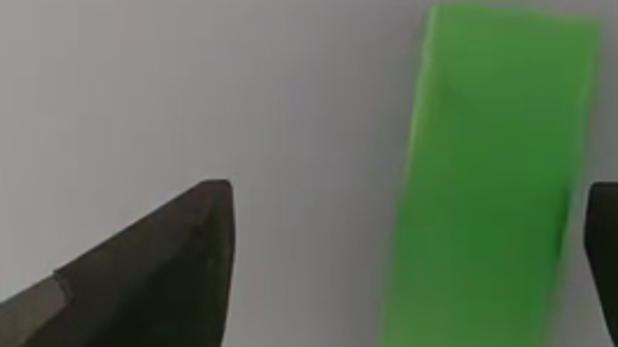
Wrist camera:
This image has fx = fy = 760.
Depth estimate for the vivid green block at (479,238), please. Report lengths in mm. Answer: It's roughly 108 mm from the lens.
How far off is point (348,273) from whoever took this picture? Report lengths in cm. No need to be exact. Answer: Looks like 13 cm.
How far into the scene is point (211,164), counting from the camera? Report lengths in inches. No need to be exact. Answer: Close to 5 in.
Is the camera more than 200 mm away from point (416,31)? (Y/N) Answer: N
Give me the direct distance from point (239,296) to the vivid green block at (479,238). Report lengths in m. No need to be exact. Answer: It comes to 0.04 m.
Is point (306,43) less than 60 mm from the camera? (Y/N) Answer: N
